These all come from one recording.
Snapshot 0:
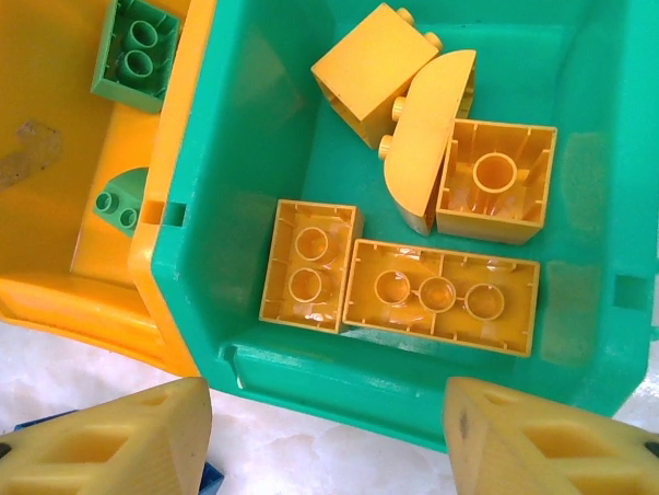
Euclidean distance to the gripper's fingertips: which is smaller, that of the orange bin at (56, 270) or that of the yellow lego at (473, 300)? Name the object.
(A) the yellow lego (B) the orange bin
(A) the yellow lego
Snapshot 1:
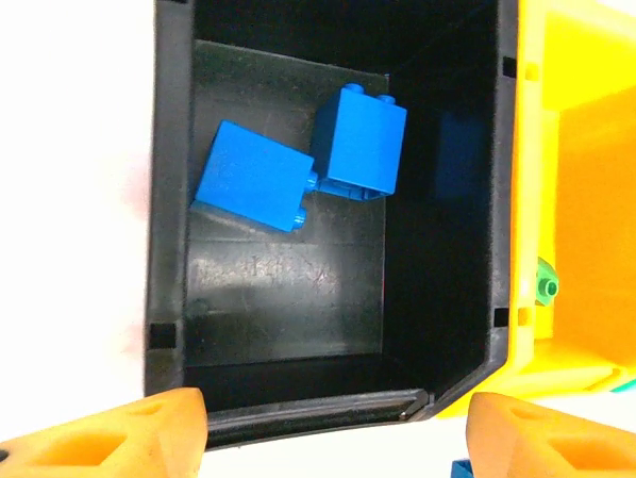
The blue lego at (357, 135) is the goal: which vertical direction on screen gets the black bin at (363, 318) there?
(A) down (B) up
(B) up
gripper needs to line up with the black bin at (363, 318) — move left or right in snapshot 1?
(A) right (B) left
(A) right
